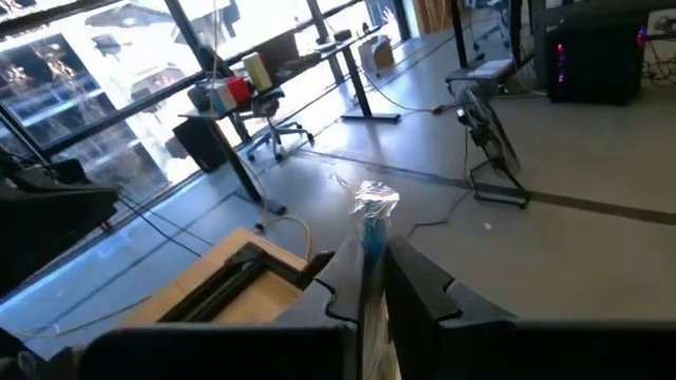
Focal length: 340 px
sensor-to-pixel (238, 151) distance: 3.54 m
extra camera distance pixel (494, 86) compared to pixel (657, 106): 0.74 m
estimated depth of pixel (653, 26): 2.09 m
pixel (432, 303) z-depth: 0.06 m
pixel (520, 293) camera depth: 1.33 m
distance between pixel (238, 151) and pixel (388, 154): 1.72 m
